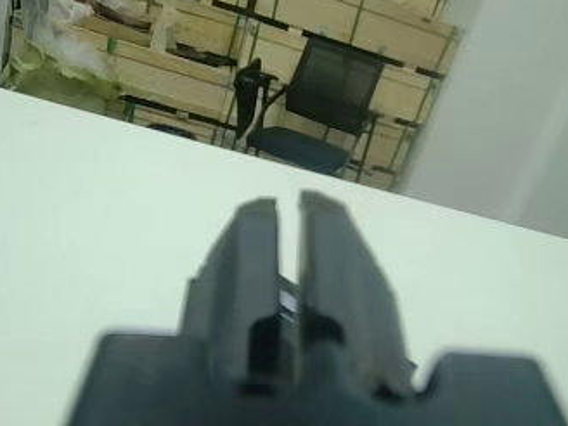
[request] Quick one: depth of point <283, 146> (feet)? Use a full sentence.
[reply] The distance from the camera to point <283, 146> comes out to 7.8 ft.
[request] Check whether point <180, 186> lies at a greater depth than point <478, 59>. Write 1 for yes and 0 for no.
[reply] 0
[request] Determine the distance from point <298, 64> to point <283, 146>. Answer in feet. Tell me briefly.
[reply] The distance of point <298, 64> from point <283, 146> is about 1.5 ft.
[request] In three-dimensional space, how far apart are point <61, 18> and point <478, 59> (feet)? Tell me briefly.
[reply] Point <61, 18> and point <478, 59> are 6.8 ft apart.
